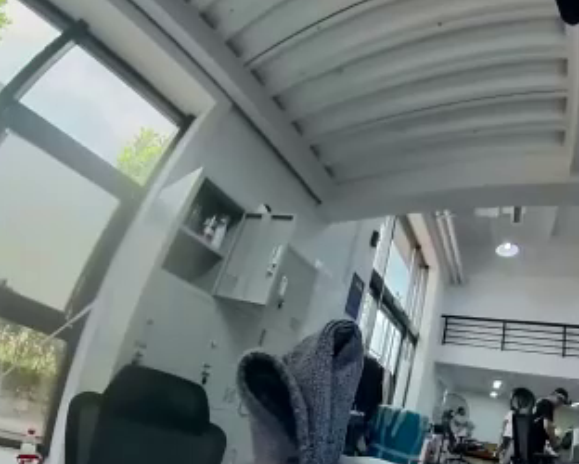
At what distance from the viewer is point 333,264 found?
281.9 cm

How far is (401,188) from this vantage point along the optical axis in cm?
221.4

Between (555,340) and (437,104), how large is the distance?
6960 millimetres

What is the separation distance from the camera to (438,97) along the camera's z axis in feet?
5.62

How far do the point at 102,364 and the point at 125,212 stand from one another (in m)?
1.02

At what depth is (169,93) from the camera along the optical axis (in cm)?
191.5

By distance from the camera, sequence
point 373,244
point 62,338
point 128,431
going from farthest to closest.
point 373,244, point 62,338, point 128,431

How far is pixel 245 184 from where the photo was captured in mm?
2052

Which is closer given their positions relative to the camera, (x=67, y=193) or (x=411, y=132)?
(x=67, y=193)

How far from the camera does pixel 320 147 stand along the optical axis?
97.35 inches

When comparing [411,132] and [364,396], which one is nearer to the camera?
[411,132]

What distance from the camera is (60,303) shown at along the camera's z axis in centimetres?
133.6

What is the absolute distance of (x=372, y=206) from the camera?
241.9 centimetres

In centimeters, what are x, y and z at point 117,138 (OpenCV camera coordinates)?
(-106.5, -63.7, 171.4)

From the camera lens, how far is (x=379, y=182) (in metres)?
2.41

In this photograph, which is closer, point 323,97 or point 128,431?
point 128,431

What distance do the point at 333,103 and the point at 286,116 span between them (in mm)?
390

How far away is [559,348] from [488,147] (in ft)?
21.30

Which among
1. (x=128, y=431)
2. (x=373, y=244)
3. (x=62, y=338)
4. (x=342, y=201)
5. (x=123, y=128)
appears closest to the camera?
(x=128, y=431)

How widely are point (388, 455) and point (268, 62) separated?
3.44m

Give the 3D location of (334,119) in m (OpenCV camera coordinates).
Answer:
(0.330, -0.865, 2.188)

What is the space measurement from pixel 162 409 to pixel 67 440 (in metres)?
0.32

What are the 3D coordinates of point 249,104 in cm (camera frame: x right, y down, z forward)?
(-27.8, -89.2, 201.2)
